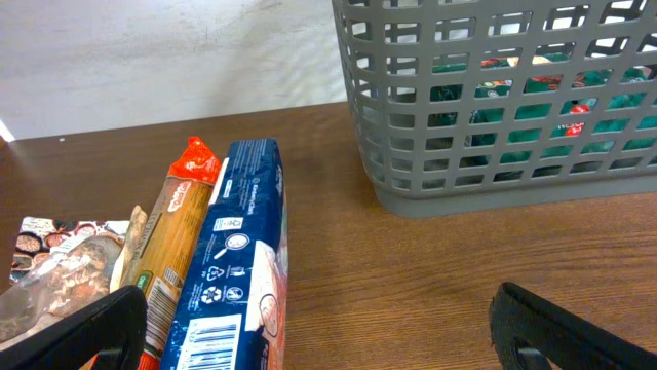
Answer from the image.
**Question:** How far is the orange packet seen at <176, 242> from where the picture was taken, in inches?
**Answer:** ~10.6in

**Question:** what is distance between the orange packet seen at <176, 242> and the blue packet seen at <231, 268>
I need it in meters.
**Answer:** ~0.074m

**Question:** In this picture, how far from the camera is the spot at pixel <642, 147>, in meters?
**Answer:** ~0.293m

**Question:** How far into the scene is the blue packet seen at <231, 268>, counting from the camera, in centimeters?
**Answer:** ~22.5cm

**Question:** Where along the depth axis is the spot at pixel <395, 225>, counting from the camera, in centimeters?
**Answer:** ~34.2cm

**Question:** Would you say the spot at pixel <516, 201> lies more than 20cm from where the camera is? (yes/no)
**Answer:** Yes

